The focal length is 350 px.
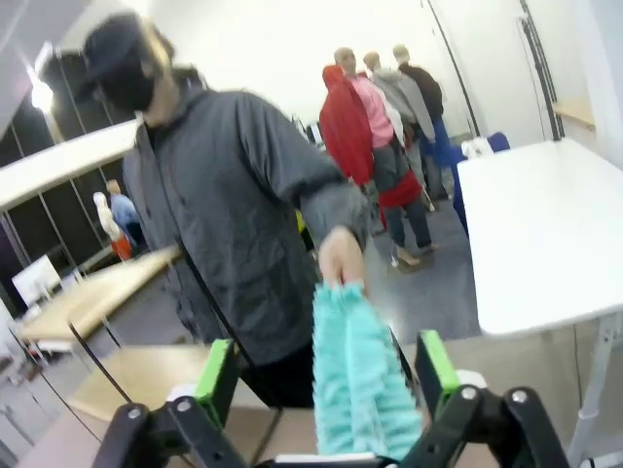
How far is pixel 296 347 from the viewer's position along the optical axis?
809 mm

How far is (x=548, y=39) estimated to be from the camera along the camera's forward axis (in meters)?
2.351

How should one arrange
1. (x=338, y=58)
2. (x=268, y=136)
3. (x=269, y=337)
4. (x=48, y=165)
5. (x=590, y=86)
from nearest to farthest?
(x=268, y=136) < (x=269, y=337) < (x=590, y=86) < (x=338, y=58) < (x=48, y=165)

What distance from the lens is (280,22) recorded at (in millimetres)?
4295

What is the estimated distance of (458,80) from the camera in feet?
10.085

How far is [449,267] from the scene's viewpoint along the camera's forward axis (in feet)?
7.434

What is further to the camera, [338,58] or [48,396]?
[48,396]

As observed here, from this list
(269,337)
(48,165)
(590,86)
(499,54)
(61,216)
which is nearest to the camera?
(269,337)

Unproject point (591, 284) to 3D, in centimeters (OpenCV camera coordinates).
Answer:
(52.8, 7.8, 51.2)

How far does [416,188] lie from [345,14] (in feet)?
10.308

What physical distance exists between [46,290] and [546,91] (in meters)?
6.124

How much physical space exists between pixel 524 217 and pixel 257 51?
4.903 meters

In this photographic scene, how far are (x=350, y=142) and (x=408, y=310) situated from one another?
3.638 feet

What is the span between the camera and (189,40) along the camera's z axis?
477.8 centimetres

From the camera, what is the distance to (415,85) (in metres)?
2.798

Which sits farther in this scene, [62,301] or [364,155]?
[364,155]

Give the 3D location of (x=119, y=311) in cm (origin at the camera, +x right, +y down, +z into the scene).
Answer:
(-22.7, 8.0, 36.3)

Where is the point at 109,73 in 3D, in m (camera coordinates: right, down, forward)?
(-0.392, -0.326, 0.540)

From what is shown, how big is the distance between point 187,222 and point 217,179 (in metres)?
0.114

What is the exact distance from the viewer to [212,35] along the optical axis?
15.255 ft

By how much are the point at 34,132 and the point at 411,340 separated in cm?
677.5

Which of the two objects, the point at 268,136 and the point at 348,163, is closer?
the point at 268,136

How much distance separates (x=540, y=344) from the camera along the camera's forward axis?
1.338 m
